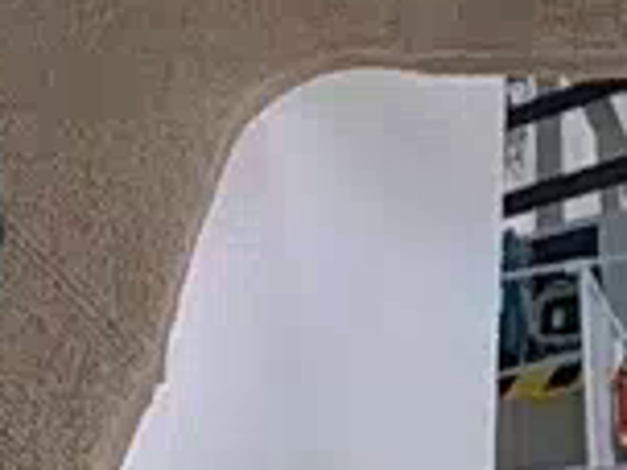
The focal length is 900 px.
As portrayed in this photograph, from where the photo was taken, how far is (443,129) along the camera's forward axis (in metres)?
0.499

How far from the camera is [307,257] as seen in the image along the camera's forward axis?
0.348 m

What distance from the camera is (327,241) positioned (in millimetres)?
364

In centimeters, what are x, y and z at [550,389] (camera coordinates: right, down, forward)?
(60.9, 39.8, 232.4)

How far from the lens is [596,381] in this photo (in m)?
1.857

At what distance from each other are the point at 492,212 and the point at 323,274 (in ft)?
0.673

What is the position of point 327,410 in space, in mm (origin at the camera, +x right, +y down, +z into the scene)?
(5, 64, 332)

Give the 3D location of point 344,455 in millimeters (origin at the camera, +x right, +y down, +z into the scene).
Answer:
(11, 81, 332)

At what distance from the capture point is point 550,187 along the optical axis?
6.831 feet

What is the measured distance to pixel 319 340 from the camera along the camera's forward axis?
0.340 meters

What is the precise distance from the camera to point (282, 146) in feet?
1.163

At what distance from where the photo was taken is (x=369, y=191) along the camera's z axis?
0.406 meters

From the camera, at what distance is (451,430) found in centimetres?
41.1
